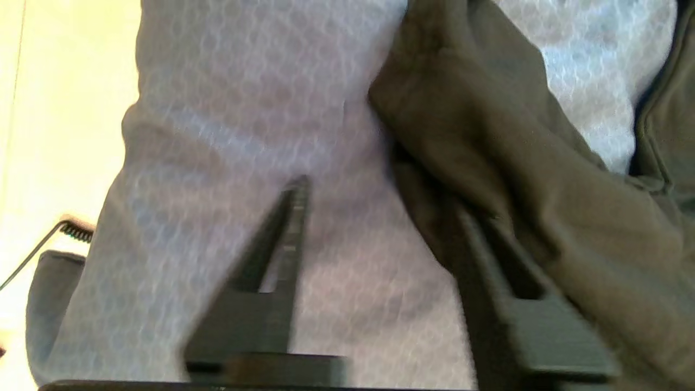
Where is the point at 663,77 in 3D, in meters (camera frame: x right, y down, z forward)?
(0.161, -0.063, 0.179)

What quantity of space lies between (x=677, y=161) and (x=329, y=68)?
18.9 centimetres

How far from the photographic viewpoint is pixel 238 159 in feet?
0.442

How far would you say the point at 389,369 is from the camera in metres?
0.160

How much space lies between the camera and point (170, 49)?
132mm

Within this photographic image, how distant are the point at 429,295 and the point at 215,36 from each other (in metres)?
0.134

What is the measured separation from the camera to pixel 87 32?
0.604 metres

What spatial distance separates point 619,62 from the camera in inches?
6.53

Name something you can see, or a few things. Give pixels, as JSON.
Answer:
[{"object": "garment", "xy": [488, 119]}]

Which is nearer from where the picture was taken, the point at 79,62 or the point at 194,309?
the point at 194,309

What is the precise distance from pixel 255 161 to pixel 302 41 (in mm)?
48

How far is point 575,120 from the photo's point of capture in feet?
0.532

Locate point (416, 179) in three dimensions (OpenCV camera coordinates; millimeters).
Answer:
(22, -7, 117)

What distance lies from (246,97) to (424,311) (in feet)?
0.381

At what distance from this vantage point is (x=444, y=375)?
0.535 feet

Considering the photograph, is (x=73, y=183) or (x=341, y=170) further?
(x=73, y=183)

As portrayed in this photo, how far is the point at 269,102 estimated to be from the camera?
132mm

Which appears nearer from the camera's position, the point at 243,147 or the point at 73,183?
the point at 243,147
